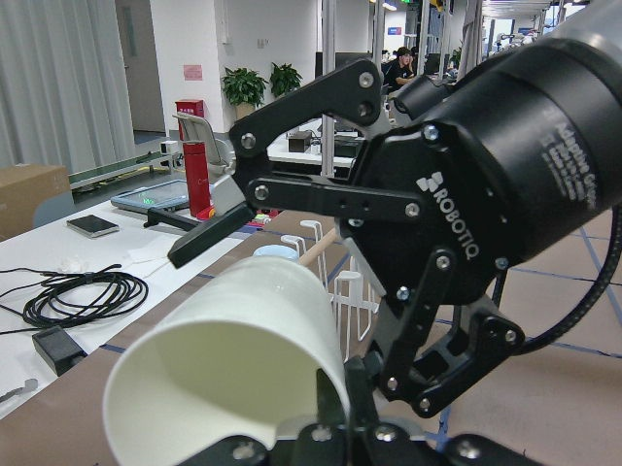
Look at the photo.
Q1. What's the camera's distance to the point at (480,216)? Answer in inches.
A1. It's about 6.9in away.

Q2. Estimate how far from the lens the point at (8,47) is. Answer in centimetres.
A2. Roughly 332.3cm from the viewpoint.

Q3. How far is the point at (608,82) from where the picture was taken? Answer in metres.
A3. Its depth is about 0.153m.

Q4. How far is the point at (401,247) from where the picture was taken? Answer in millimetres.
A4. Approximately 178mm.

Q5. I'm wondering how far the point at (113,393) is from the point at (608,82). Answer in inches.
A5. Best guess: 7.8in.

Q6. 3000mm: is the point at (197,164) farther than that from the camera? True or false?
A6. false

